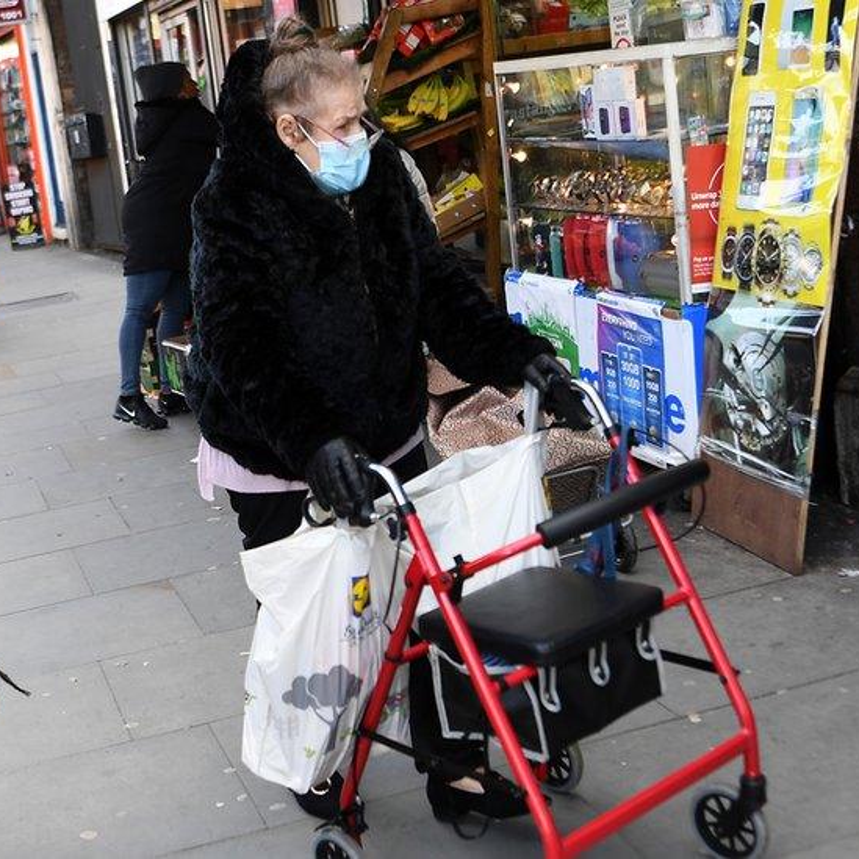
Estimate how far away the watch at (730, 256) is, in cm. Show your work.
Opposite edges: (732, 227), (726, 278)
True span ≈ 16.8 cm
Span in pixels = √((732 - 726)² + (278 - 227)²) = 51 px
Focal length ≈ 1530 px
Distance = focal length × true span / span in pixels = 1530 × 16.8 / 51 = 504.0 cm
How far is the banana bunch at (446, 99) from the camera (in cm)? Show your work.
Opposite edges: (413, 115), (470, 75)
True span ≈ 30.1 cm
Span in pixels = √((470 - 413)² + (115 - 75)²) = 70 px
Distance = focal length × true span / span in pixels = 1530 × 30.1 / 70 = 657.9 cm
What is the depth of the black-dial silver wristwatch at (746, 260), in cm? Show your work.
Opposite edges: (747, 225), (743, 288)
True span ≈ 20.0 cm
Span in pixels = √((747 - 743)² + (288 - 225)²) = 63 px
Distance = focal length × true span / span in pixels = 1530 × 20.0 / 63 = 485.7 cm
